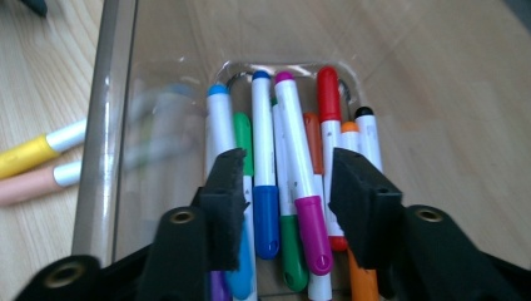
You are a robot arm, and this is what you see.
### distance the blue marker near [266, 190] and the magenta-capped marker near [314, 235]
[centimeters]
roughly 4.2 centimeters

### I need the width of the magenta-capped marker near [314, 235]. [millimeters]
I'd estimate 15 millimeters.

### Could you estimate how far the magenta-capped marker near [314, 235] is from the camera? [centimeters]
Depth: 16.7 centimeters.

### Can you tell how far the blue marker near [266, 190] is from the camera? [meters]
Its depth is about 0.179 meters.

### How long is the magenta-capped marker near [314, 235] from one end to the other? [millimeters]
Roughly 47 millimeters.

